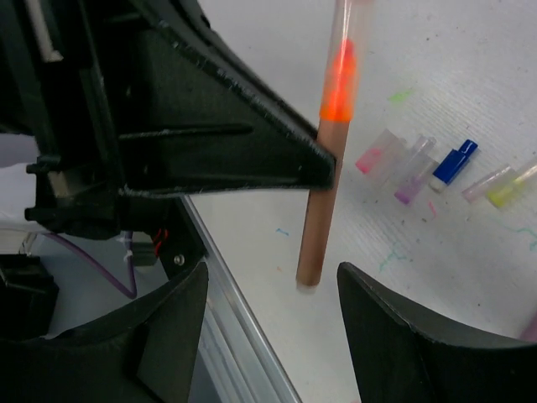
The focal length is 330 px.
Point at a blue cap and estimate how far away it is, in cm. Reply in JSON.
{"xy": [457, 159], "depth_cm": 22.8}
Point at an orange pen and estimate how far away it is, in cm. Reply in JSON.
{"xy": [338, 121], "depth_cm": 11.4}
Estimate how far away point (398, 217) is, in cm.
26.1
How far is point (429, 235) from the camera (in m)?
0.245
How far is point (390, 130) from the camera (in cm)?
27.2
